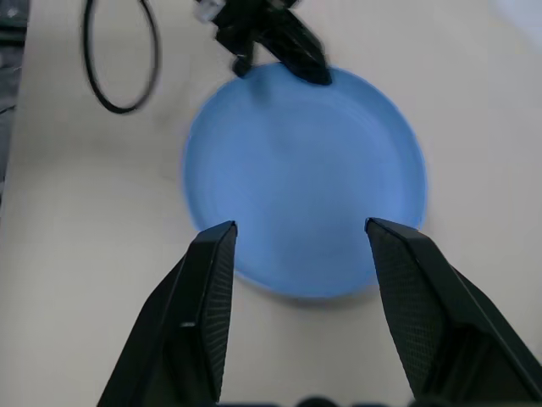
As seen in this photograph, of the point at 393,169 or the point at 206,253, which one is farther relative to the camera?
the point at 393,169

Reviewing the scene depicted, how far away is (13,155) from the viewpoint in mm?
255

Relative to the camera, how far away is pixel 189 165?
254mm

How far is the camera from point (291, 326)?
8.74 inches

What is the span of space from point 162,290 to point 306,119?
253 mm

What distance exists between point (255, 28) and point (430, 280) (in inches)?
10.17

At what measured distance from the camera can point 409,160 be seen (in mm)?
287

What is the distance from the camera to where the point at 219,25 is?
0.258 metres

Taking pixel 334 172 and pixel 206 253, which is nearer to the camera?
pixel 206 253

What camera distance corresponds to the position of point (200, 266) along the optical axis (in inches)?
2.85

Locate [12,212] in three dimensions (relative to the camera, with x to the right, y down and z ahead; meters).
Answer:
(-0.181, 0.006, 0.233)

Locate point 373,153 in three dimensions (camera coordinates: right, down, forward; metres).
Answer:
(0.094, -0.044, 0.297)

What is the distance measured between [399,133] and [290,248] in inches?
5.70

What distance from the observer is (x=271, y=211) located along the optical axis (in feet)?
0.867

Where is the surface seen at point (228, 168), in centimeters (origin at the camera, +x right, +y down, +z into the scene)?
(-3.2, -2.8, 26.9)

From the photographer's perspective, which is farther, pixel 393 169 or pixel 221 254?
pixel 393 169

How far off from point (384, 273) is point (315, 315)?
15.0 cm

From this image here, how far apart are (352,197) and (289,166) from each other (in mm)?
60

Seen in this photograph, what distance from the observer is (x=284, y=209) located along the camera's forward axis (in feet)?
0.877

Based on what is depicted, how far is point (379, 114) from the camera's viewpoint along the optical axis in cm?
30.0
